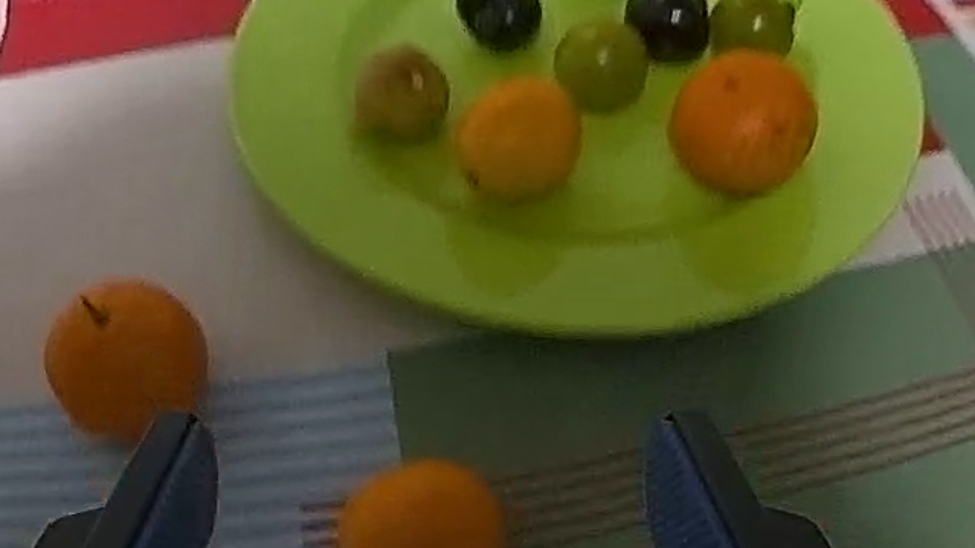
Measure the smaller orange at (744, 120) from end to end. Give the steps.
Real size ≈ 4.1 cm
Opposite edges: (690, 175), (795, 70)
Apparent size = √((795 − 690)² + (175 − 70)²) = 148 px
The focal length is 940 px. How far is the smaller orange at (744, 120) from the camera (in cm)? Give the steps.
Depth = focal length × real size ÷ apparent size = 940 × 4.1 ÷ 148 = 26.0 cm
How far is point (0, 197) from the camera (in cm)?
28.3
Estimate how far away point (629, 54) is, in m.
0.28
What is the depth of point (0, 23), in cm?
34.7
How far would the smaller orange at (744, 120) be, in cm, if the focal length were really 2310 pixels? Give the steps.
Depth = focal length × real size ÷ apparent size = 2310 × 4.1 ÷ 148 = 64.0 cm
